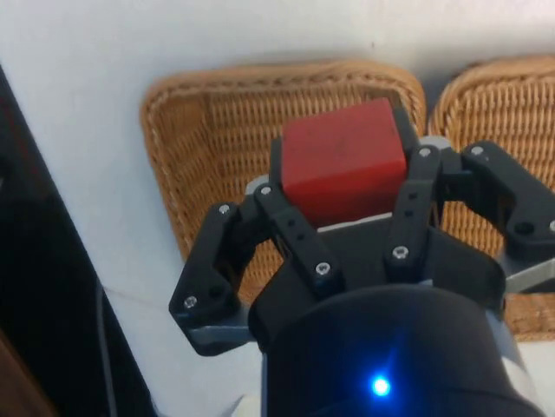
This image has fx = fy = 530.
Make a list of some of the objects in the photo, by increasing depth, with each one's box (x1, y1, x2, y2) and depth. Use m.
1. brown wicker basket: [428, 56, 555, 341], 0.403 m
2. brown wicker basket: [141, 61, 426, 301], 0.441 m

